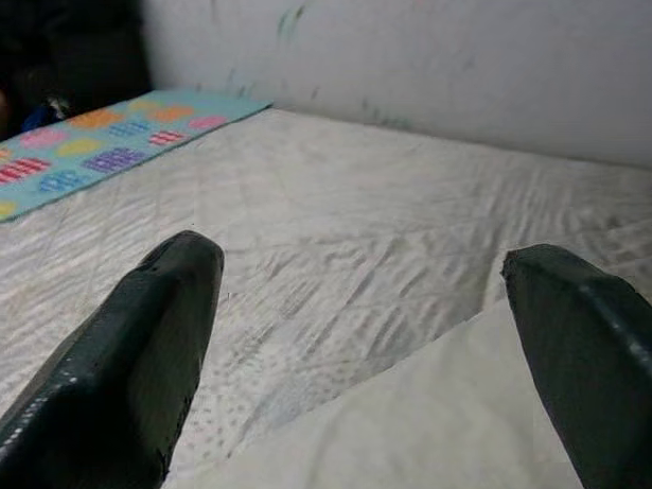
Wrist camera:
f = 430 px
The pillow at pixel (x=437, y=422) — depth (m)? 0.33 metres
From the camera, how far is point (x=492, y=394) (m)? 0.34 metres
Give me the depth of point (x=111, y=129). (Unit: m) 1.29 metres
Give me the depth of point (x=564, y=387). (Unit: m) 0.08 metres
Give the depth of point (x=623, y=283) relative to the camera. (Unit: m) 0.07 metres
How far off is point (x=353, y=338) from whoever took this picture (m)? 0.59 metres
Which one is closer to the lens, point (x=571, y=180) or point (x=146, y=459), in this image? Point (x=146, y=459)
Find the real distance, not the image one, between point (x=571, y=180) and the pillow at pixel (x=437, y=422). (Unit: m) 0.83 metres
